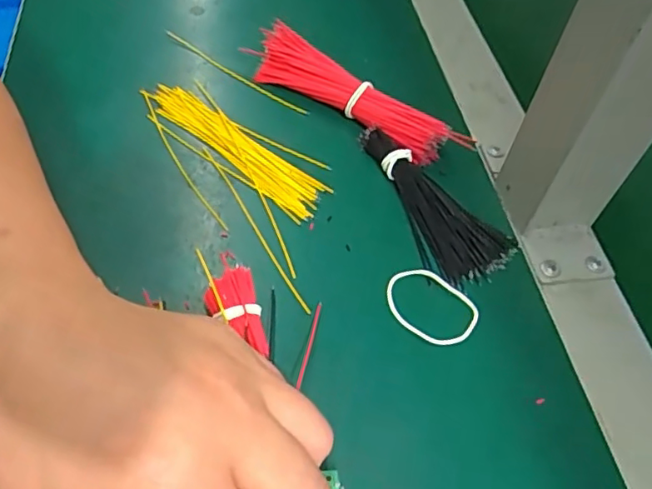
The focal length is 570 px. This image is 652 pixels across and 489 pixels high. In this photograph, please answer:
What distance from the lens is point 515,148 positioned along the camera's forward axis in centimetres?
30.7

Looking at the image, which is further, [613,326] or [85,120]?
[85,120]

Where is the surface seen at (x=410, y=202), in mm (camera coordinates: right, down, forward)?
(46, -24, 321)

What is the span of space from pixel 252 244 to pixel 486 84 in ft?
0.649

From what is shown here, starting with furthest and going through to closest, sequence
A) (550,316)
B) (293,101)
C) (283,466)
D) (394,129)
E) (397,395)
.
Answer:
(293,101) > (394,129) > (550,316) > (397,395) > (283,466)

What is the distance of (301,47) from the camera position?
1.195ft

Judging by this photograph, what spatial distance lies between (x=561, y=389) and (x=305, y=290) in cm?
12.5

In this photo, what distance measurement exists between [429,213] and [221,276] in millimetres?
119

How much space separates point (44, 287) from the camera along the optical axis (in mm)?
189

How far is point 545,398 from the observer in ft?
0.859

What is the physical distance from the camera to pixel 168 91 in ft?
1.190

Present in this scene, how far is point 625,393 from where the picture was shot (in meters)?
0.264

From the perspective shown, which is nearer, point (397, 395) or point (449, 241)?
point (397, 395)

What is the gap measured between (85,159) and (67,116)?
0.126 ft

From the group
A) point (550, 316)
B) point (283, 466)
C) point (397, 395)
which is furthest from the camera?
point (550, 316)

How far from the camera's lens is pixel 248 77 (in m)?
0.376

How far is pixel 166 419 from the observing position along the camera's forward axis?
0.160 meters

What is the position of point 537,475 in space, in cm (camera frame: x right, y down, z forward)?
(8.6, 9.4, 24.2)

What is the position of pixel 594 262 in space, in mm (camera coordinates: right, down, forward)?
(136, 9, 302)

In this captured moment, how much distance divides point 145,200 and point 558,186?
0.723 feet

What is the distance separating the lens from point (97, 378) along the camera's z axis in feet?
0.544

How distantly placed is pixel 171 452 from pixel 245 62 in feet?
0.942

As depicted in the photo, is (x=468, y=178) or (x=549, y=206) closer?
(x=549, y=206)
